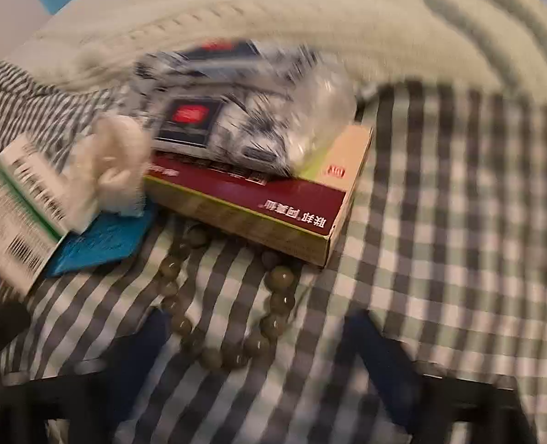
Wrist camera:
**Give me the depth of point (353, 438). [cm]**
9.3 cm

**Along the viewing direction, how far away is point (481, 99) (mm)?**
118 mm

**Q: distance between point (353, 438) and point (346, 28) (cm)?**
24.1 cm

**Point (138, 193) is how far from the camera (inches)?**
5.0 in

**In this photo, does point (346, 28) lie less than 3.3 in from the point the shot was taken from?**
No

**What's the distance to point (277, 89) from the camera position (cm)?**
11.8 cm

